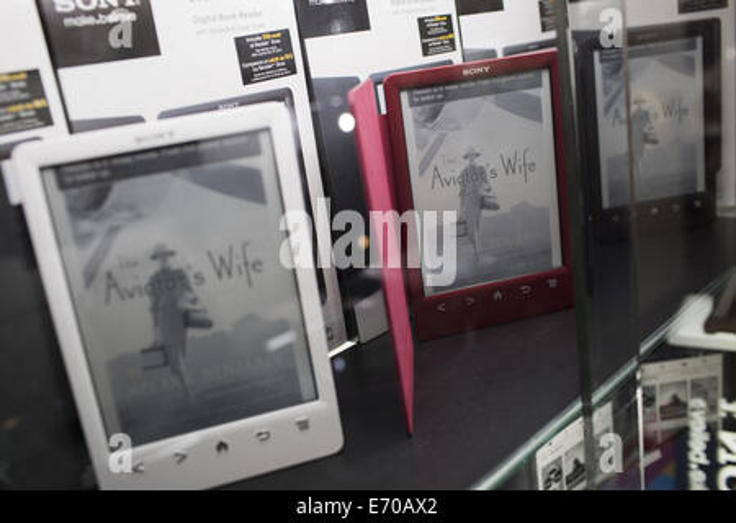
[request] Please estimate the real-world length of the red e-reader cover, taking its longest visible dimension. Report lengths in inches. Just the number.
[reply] 8.0
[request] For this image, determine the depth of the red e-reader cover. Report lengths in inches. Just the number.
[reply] 24.1
